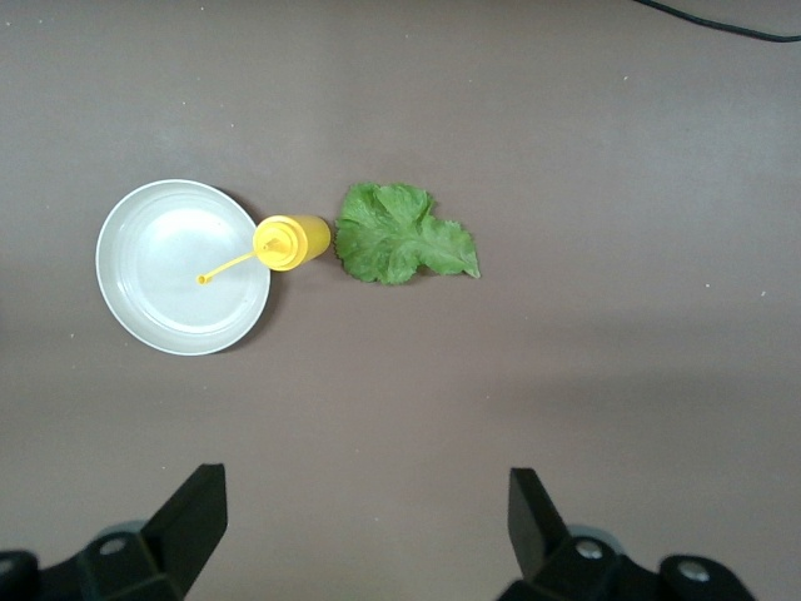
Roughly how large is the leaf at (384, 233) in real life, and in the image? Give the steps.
Physical span ≈ 14.7 cm
Edge pixels: (337, 233), (468, 233)
Span in the image = 468 - 337 = 131 px
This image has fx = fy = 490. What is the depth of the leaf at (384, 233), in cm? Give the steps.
Depth = focal length * physical span / span in the image = 490 * 14.7 / 131 = 55.0 cm
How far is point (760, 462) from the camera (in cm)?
58.6
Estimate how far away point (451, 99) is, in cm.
52.5
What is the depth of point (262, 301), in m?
0.544
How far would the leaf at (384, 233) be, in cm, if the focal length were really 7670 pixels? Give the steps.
Depth = focal length * physical span / span in the image = 7670 * 14.7 / 131 = 860.7 cm
